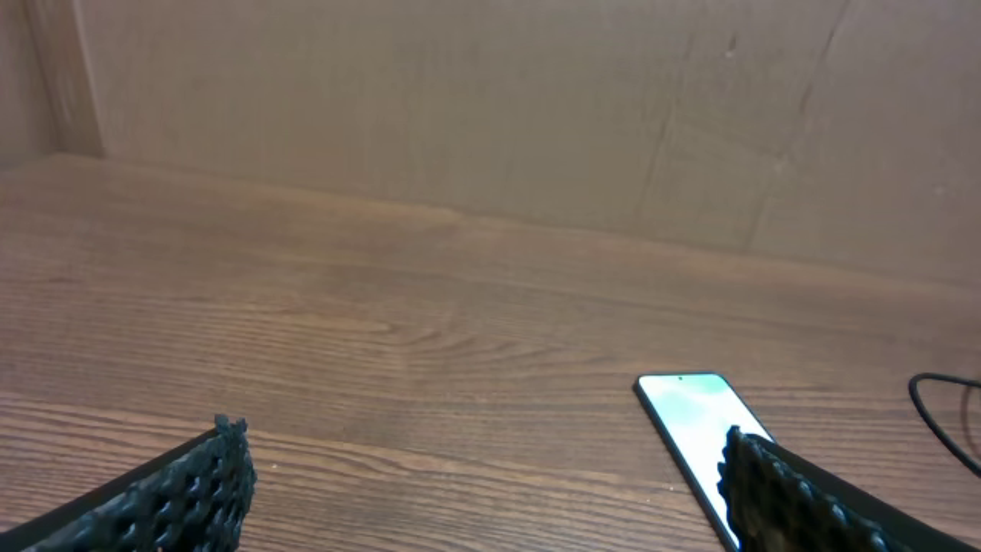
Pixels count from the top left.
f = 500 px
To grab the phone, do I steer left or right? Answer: right
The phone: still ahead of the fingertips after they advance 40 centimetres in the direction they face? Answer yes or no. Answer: no
